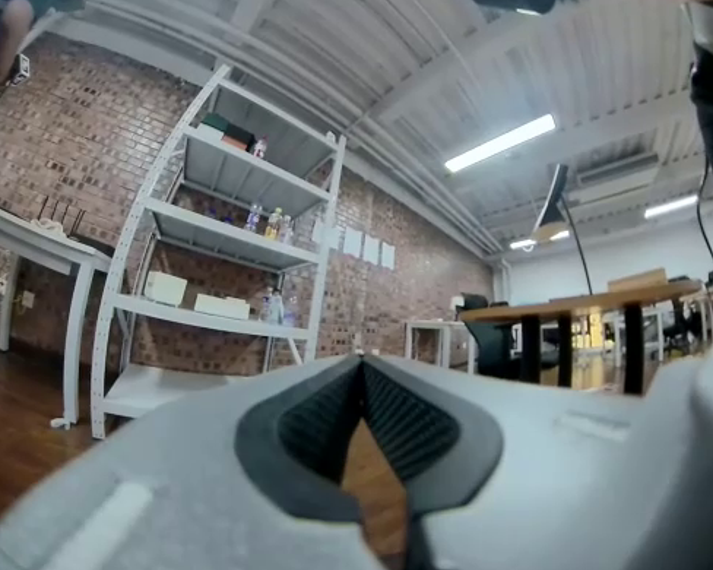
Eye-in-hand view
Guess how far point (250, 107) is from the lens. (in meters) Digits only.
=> 0.958
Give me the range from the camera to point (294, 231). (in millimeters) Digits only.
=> 1667
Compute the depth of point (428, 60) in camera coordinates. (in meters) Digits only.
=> 1.281
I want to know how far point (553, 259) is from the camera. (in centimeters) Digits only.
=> 366.5
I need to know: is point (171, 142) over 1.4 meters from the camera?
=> No
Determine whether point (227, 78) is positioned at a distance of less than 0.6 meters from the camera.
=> No
